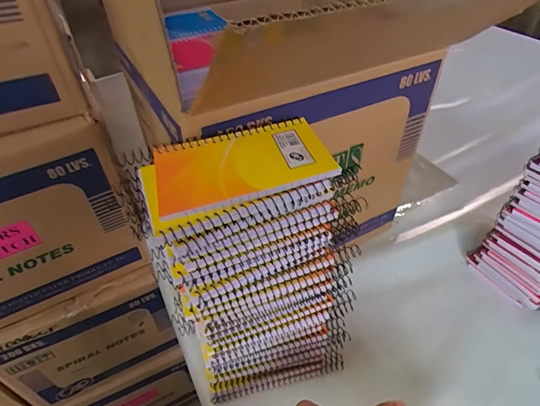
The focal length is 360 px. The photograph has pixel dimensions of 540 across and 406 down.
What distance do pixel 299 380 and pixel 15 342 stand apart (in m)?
0.490

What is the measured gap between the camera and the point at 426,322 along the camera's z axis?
46.5cm

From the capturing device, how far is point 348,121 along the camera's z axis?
0.385 meters

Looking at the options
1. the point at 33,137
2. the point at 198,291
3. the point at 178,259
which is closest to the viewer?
the point at 178,259

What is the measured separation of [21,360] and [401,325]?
2.087ft

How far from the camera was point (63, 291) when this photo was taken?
60.0cm

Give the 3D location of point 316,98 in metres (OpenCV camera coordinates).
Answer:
(0.044, -0.099, 0.344)

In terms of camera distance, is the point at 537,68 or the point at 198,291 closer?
the point at 198,291

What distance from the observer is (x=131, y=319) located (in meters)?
0.700

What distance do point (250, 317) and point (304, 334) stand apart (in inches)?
3.18

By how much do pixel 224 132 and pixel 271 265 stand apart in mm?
120

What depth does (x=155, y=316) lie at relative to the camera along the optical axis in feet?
2.418

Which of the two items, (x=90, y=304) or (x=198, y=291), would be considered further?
(x=90, y=304)

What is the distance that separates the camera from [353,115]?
1.259 feet

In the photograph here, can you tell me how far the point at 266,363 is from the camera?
15.58 inches

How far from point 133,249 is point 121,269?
46 millimetres

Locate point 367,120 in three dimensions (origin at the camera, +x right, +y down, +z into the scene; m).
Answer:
(0.107, -0.090, 0.399)

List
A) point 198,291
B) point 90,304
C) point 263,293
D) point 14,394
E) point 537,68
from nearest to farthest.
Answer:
point 198,291
point 263,293
point 90,304
point 14,394
point 537,68

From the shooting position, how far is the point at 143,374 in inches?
33.81

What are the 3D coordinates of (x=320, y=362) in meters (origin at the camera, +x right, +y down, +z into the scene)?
(0.058, 0.182, 0.417)

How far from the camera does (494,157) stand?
29.17 inches

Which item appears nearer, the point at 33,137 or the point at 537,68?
the point at 33,137

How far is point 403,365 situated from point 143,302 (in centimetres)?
47.2
